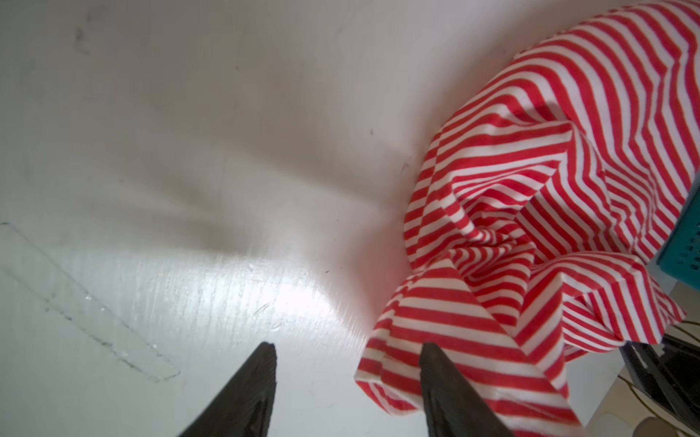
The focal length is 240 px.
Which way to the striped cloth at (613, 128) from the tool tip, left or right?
right
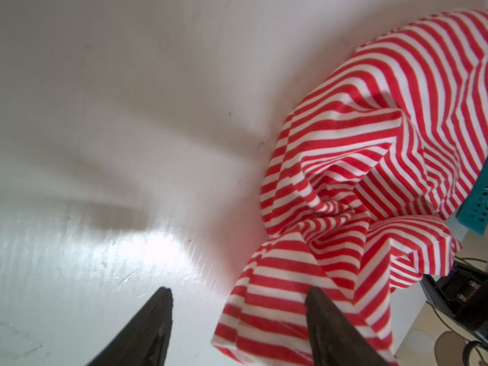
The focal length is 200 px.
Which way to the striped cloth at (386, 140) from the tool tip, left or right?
right
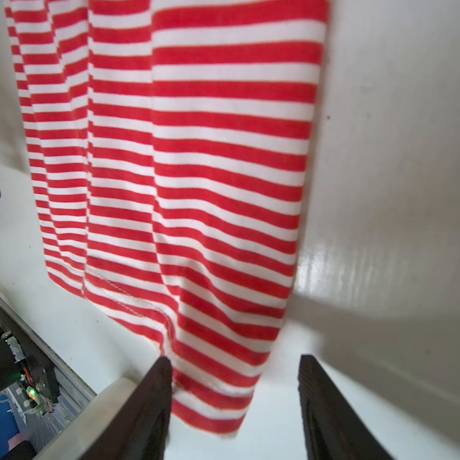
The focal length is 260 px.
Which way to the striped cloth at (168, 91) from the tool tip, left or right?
left
